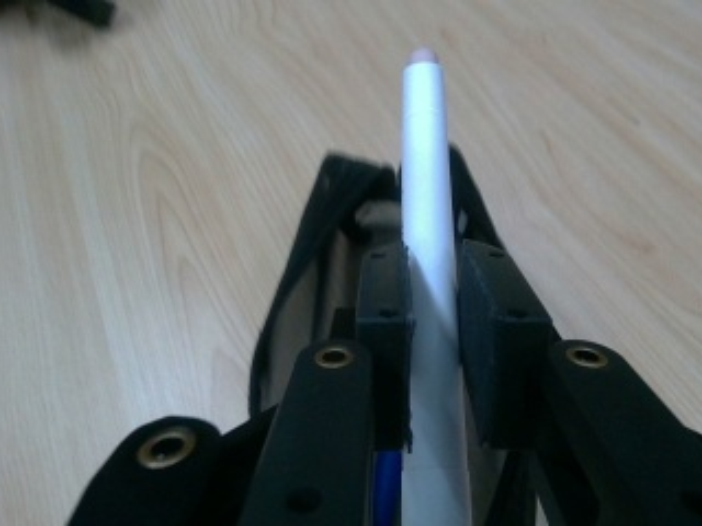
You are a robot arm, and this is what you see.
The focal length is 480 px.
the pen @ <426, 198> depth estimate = 10.2 cm
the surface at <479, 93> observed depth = 31.0 cm
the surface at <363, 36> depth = 34.9 cm
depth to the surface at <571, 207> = 26.0 cm
